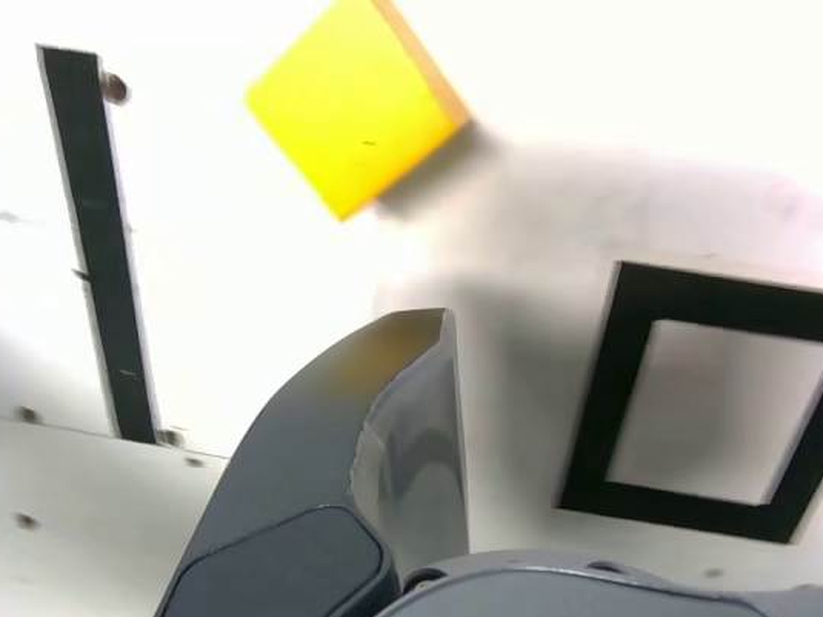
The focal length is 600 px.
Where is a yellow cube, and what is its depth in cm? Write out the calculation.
Position in the image: (357, 103)
Edge pixels: (304, 35), (411, 168)
Apparent size = √((411 − 304)² + (168 − 35)²) = 171 px
True size ≈ 3.8 cm
Depth = focal length × true size / apparent size = 600 × 3.8 / 171 = 13.3 cm
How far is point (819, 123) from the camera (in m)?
0.171
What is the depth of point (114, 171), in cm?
20.2
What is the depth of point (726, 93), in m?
0.170
